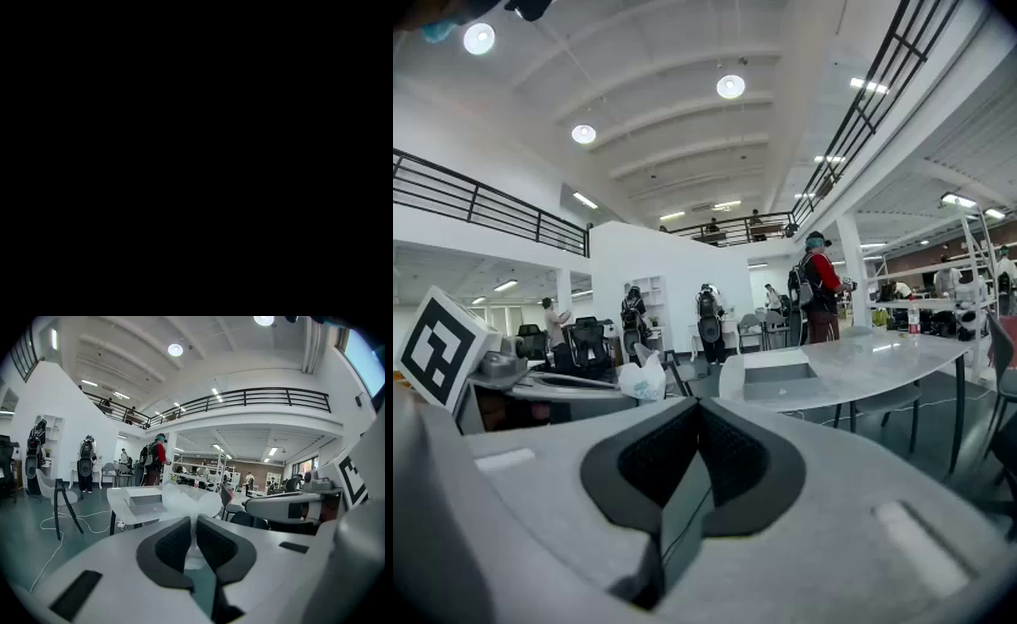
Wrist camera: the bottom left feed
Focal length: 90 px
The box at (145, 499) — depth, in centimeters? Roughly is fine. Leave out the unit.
60
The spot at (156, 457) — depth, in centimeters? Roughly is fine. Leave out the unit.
186
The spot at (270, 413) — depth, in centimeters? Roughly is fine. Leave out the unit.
174
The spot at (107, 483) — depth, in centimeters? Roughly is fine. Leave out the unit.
263
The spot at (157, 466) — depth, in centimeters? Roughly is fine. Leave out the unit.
190
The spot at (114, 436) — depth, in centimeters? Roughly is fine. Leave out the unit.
264
